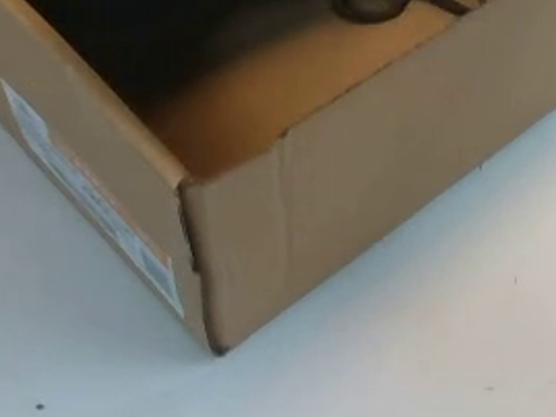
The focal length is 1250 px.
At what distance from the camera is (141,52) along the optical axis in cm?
54.3

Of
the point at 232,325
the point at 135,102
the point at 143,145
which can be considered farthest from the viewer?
the point at 135,102

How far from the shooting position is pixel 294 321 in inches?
19.81

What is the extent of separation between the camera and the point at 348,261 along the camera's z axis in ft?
1.666

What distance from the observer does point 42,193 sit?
0.542 meters

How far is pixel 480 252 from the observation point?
0.515 metres

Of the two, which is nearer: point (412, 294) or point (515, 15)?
point (515, 15)

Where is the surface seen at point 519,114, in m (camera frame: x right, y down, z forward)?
(0.100, -0.039, 0.516)

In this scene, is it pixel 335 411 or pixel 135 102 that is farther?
pixel 135 102

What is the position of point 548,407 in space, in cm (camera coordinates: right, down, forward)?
(10.5, 7.7, 47.8)

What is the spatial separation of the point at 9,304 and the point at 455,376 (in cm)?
18.1

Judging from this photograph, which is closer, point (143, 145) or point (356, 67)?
point (143, 145)

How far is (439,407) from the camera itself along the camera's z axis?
0.480 m

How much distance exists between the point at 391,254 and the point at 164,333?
0.098m

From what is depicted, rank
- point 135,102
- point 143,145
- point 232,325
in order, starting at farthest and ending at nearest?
1. point 135,102
2. point 232,325
3. point 143,145

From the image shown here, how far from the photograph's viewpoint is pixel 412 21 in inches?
22.70

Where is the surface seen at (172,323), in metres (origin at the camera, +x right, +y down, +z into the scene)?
(-0.042, 0.046, 0.506)

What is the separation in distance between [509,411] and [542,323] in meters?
0.042

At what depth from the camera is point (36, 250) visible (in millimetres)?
527

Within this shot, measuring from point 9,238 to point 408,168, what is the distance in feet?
0.566

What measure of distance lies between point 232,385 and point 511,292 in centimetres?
11.9

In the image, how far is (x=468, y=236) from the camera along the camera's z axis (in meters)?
0.520

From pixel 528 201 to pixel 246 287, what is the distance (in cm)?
14.5
